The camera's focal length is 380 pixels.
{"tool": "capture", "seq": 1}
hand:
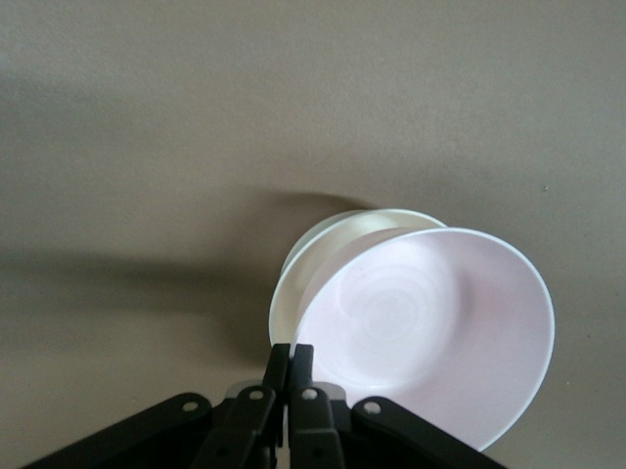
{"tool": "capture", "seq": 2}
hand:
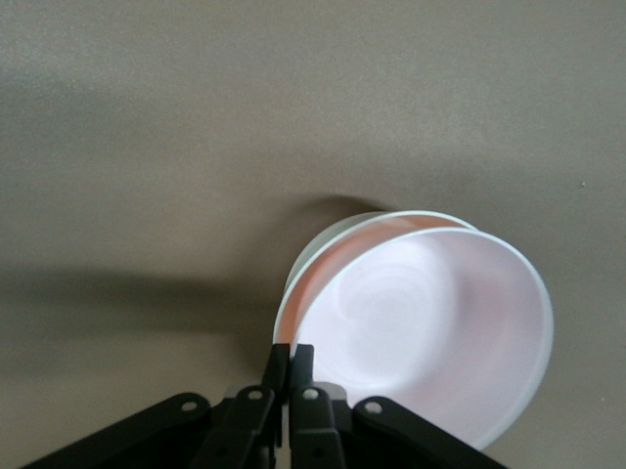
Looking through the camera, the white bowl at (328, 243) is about 17.6 centimetres away.
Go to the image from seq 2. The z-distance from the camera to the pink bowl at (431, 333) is 20.6 centimetres.
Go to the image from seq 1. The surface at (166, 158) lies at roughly 19.6 centimetres from the camera.
